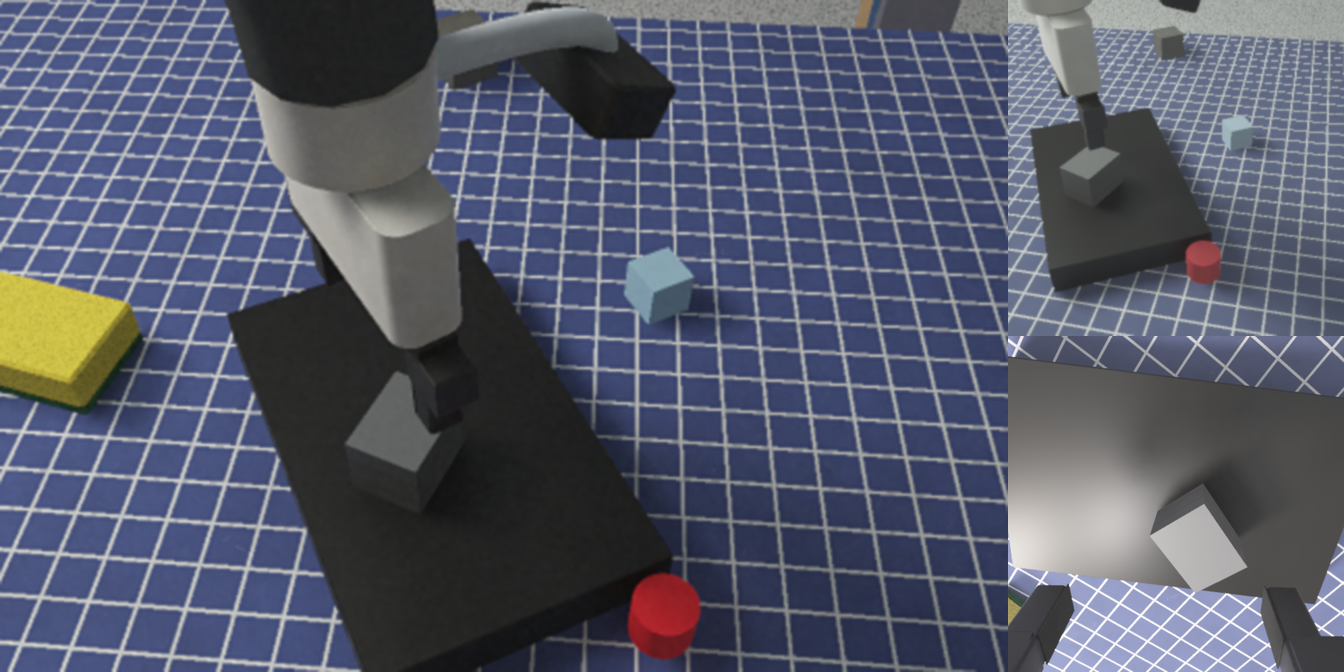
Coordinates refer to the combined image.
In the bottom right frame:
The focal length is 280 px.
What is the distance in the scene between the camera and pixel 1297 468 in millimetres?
175

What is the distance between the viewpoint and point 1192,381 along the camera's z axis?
160mm

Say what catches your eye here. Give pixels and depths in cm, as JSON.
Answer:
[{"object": "block", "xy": [1197, 539], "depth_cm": 15.9}, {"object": "box", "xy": [1158, 448], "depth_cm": 17.6}]

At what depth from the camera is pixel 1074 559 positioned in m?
0.21

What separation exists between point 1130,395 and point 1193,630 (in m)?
0.22

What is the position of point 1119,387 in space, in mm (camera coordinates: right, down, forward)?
(-32, -67, 164)

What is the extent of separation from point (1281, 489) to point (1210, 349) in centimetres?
9.9

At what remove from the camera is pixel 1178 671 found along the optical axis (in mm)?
293

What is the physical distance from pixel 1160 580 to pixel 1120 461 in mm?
93

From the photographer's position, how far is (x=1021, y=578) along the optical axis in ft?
0.85

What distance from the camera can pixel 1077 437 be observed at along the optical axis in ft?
0.58

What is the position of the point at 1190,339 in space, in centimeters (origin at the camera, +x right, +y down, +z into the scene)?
(0.9, -10.3, 17.8)

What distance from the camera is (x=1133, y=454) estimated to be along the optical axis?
0.18 meters

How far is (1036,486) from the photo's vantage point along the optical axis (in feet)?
0.63

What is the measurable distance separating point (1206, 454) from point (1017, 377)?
4.66 inches

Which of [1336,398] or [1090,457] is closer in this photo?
[1336,398]
